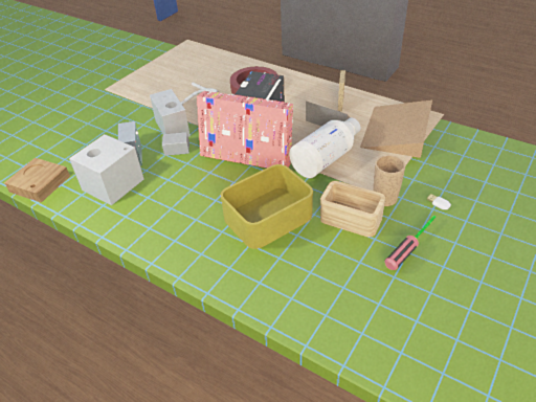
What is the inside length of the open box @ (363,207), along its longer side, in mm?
around 76 mm

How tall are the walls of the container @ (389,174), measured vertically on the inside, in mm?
around 65 mm

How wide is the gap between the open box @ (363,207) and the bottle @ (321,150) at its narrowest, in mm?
around 49 mm

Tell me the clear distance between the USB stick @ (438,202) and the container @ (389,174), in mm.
around 45 mm

